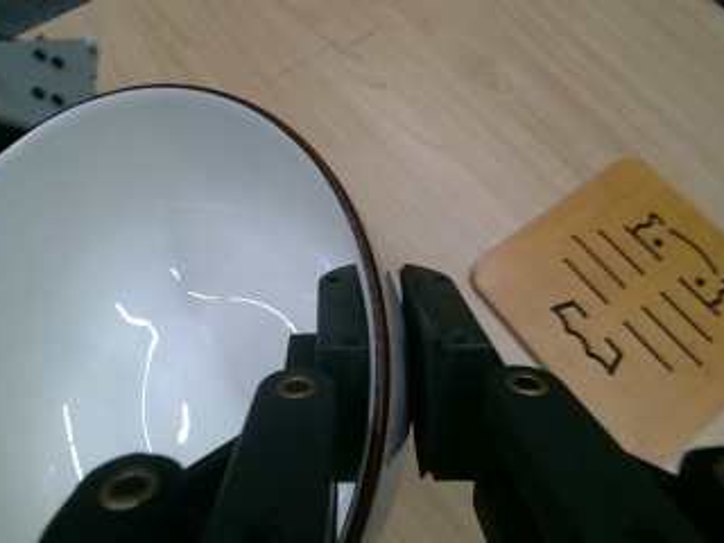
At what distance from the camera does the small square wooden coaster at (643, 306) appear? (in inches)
11.2in.
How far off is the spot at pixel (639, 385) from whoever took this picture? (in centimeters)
27.0cm or so.
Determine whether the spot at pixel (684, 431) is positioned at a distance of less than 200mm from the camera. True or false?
False.
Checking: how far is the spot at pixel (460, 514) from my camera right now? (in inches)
Maybe 10.0in.
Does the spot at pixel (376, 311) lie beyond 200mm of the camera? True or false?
False.
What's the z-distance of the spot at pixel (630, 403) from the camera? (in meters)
Somewhere near 0.267m.
